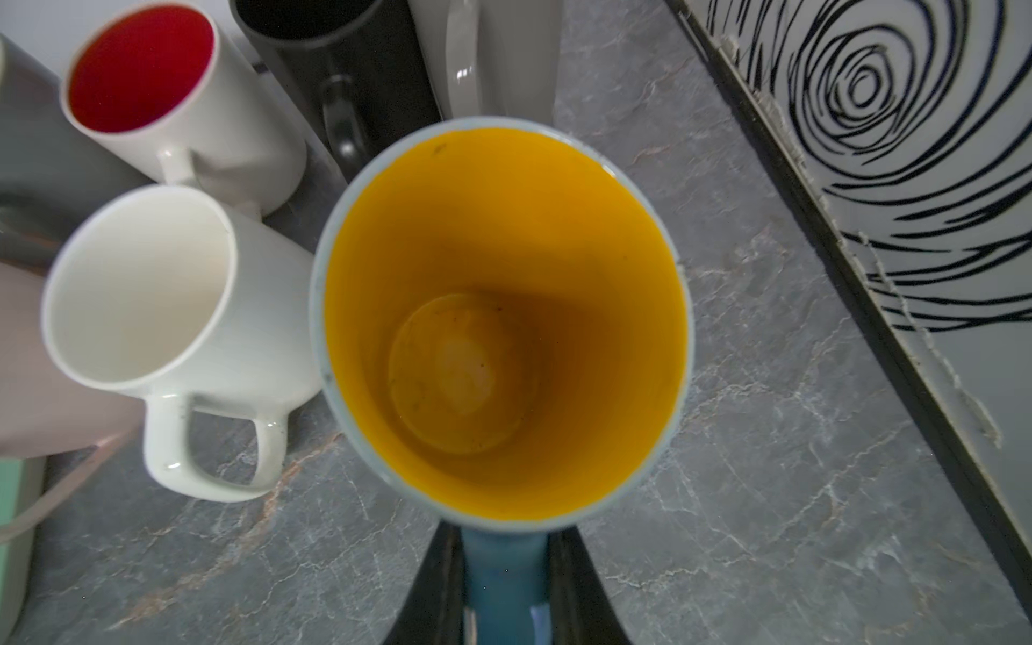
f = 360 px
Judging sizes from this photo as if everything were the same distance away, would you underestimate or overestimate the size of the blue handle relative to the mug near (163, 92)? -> Overestimate
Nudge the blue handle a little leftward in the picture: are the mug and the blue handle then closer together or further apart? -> Closer together
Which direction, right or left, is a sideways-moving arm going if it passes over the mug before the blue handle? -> Right
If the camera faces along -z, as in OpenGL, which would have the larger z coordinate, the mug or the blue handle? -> The blue handle
